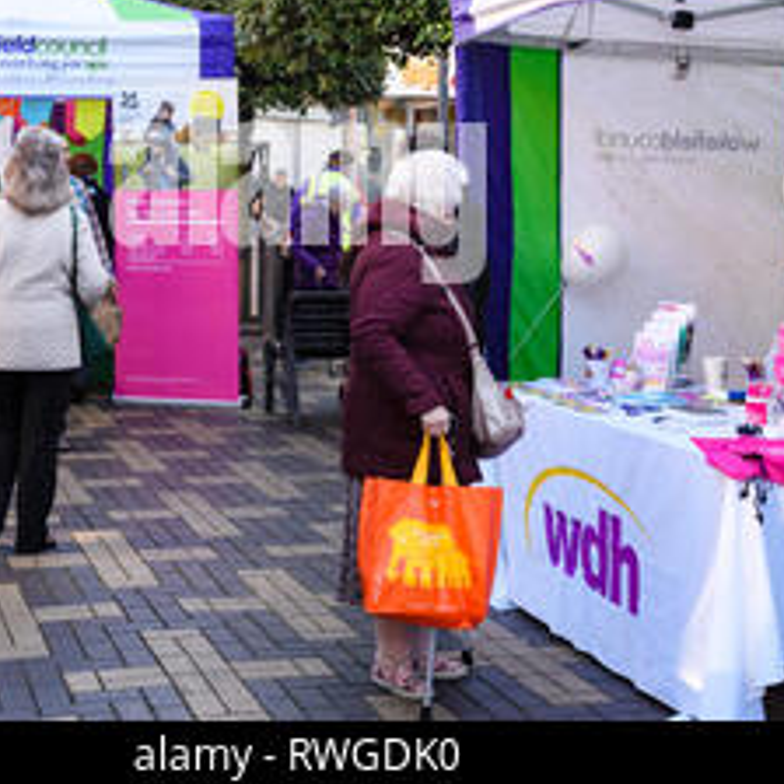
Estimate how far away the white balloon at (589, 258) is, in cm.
623.0
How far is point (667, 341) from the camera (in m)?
5.500
